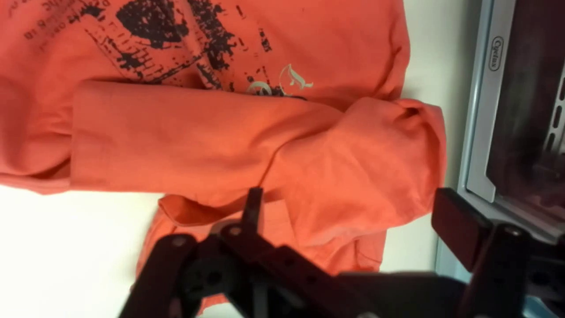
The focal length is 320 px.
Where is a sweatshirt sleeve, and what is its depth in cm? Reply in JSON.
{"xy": [197, 144], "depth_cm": 23.5}
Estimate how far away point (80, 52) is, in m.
0.21
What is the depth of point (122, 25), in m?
0.22
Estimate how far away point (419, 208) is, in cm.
26.5
